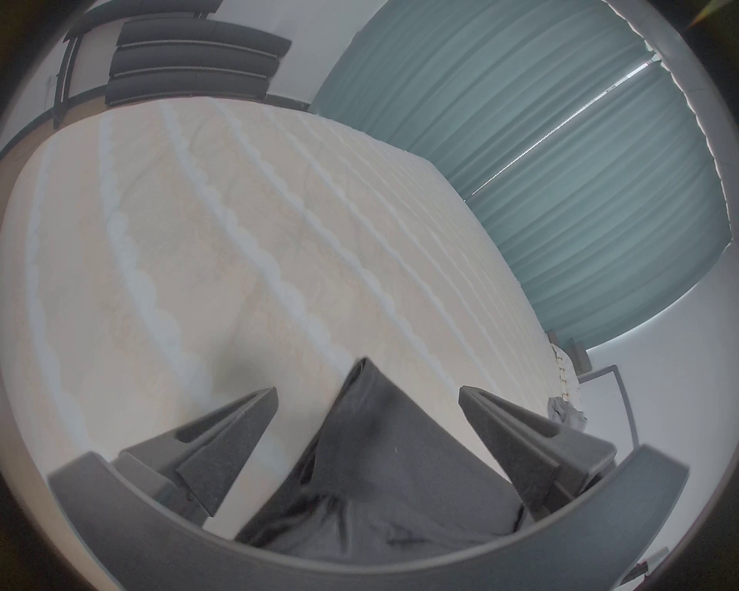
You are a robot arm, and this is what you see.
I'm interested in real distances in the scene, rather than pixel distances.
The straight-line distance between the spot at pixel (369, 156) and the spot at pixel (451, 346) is 42.4 cm.
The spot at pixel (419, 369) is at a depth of 19.2 cm.
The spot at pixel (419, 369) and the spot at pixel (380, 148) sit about 58.6 cm from each other.
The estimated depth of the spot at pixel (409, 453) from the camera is 13.3 cm.
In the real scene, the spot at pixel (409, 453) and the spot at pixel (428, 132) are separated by 178.7 cm, point to point.
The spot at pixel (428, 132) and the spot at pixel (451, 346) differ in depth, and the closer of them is the spot at pixel (451, 346).
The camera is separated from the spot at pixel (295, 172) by 21.2 cm.
